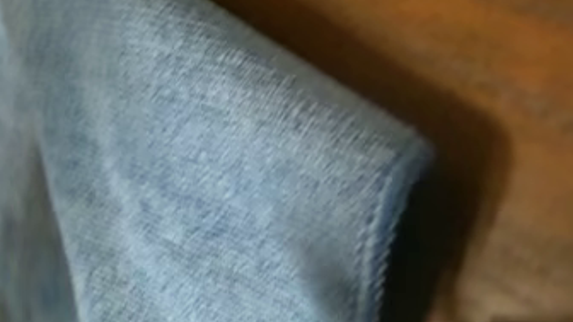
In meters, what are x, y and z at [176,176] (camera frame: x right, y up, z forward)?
(-0.027, -0.004, 0.131)

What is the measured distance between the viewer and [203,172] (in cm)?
12.6

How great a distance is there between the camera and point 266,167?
115 mm

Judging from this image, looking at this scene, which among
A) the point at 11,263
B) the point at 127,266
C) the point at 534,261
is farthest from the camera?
the point at 11,263

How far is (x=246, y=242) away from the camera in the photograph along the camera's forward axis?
0.396ft

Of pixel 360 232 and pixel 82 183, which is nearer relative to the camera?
pixel 360 232

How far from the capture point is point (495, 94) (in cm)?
9.8

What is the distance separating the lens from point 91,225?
0.155m

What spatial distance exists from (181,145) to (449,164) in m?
0.060

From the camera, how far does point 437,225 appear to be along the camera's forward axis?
4.08 inches

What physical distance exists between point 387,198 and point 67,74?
10.7cm

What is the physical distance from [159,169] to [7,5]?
9.7 centimetres

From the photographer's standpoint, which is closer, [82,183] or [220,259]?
[220,259]

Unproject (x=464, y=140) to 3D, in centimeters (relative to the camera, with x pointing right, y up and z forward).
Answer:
(3.1, 0.3, 10.1)

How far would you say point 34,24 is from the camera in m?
0.169

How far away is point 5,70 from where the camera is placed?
237mm

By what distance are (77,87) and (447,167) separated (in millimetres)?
106

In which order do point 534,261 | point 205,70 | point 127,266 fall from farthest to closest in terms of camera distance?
point 127,266, point 205,70, point 534,261

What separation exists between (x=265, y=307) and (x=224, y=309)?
1.3 centimetres

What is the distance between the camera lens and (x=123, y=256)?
0.147 m

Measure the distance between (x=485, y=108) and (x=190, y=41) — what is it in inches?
2.51

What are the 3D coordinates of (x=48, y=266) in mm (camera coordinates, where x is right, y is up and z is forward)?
(-93, -41, 205)

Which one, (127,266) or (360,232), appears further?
(127,266)
